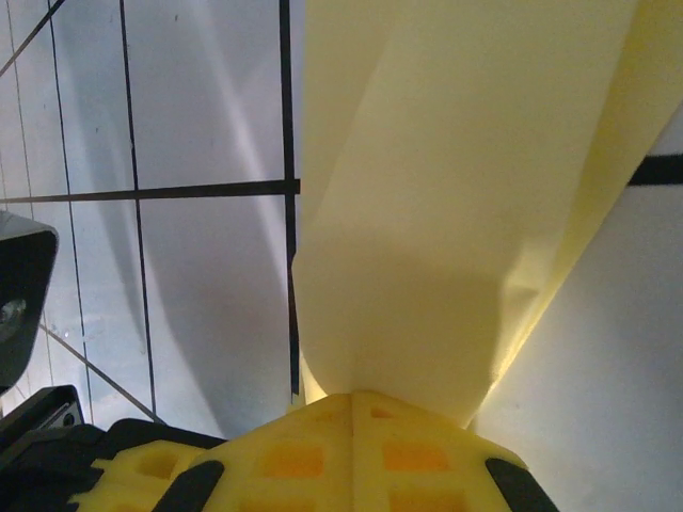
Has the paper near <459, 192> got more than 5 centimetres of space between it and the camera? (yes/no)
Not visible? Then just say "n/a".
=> Yes.
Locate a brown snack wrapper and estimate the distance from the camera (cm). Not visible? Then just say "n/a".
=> n/a
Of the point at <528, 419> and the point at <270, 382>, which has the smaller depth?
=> The point at <528, 419>.
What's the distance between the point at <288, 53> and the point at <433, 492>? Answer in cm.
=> 9.8 centimetres.
